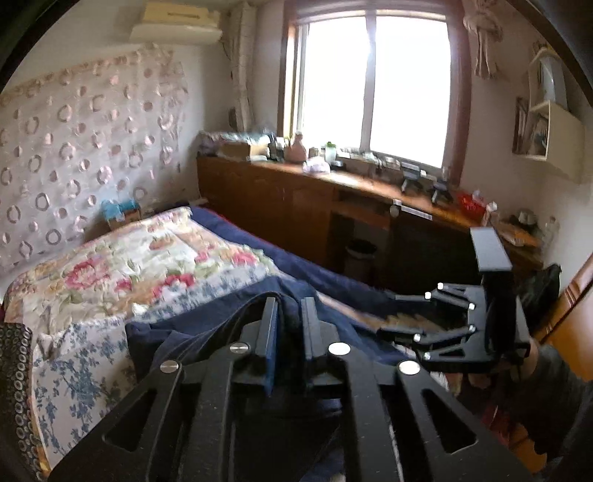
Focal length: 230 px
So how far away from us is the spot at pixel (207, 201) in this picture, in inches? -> I'd say 80.9 in.
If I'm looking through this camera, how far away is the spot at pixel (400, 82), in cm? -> 113.0 cm, roughly.
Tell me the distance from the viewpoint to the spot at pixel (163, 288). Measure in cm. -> 70.3 cm.
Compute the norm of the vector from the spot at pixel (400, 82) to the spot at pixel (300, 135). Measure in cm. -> ~86.2 cm
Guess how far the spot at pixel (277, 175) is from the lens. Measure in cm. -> Estimated at 151.2 cm.
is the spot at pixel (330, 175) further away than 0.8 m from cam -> yes
